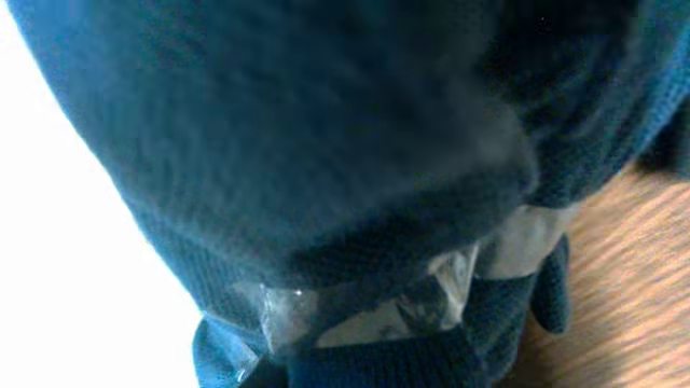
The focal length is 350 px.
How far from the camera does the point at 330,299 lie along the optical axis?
2.69 inches
